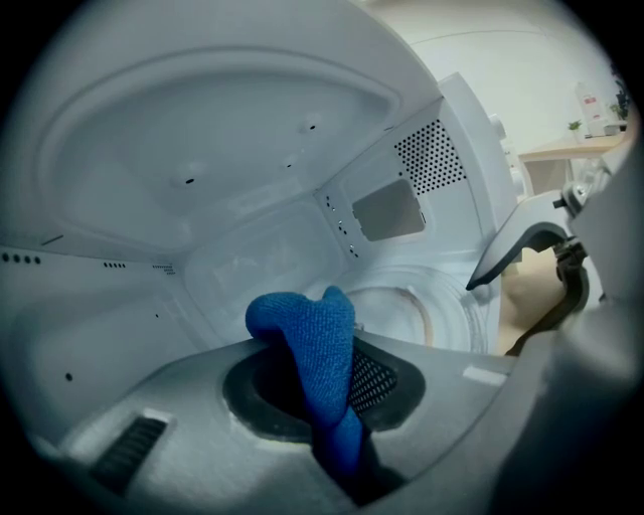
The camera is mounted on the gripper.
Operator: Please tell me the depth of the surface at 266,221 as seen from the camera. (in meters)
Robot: About 0.251 meters
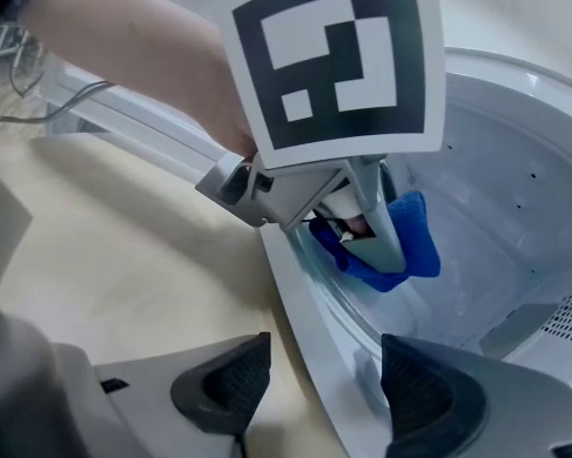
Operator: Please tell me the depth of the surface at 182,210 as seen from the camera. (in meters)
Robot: About 0.180 meters
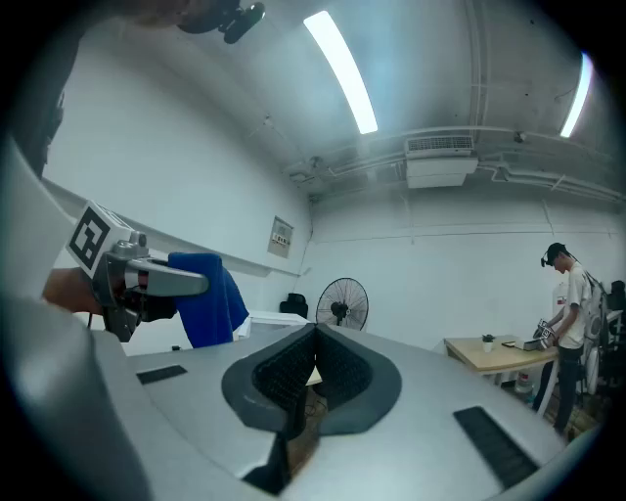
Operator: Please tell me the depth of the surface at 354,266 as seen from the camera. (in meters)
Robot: About 2.311 meters
